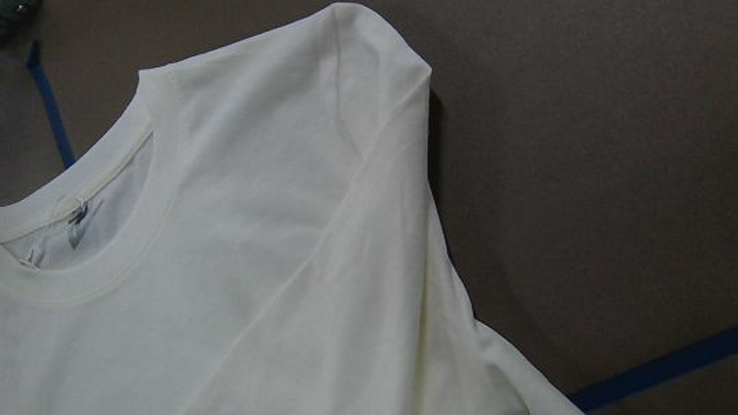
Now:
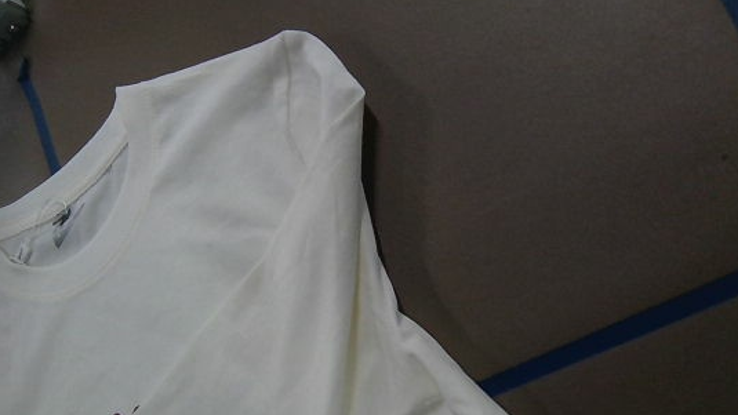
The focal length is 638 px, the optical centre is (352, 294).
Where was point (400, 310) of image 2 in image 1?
[475, 316]
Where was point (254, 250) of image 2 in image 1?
[300, 249]
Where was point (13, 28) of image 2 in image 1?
[21, 8]
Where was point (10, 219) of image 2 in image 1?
[19, 218]
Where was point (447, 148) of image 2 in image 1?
[527, 131]
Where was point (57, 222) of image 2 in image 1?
[72, 220]
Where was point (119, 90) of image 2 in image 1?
[142, 74]
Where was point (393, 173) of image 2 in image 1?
[463, 160]
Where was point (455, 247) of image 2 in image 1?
[538, 243]
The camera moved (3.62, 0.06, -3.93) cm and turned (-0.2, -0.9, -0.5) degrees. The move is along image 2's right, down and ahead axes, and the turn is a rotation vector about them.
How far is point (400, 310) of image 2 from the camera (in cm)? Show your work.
Match in image 1: (475, 316)
Lens distortion: small
With the camera's turn undone = (475, 316) rotated by (0.2, 0.9, 0.5) degrees = (485, 315)
Disparity in x = 485 - 400 = 85 px
Pixels from centre = 485 - 352 = 133 px
Depth = (focal length * move right - pixels from centre * move ahead) / disparity = (638 * 3.62 - 133 * (-3.93)) / 85 = (2309.56 - (-522.69)) / 85 = 2832.25 / 85 = 33.3 cm
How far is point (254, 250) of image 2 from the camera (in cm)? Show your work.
Match in image 1: (300, 249)
Lens distortion: small
With the camera's turn undone = (300, 249) rotated by (0.2, 0.9, 0.5) degrees = (310, 246)
Disparity in x = 310 - 254 = 56 px
Pixels from centre = 310 - 352 = -42 px
Depth = (focal length * move right - pixels from centre * move ahead) / disparity = (638 * 3.62 - (-42) * (-3.93)) / 56 = (2309.56 - 165.06) / 56 = 2144.5 / 56 = 38.3 cm
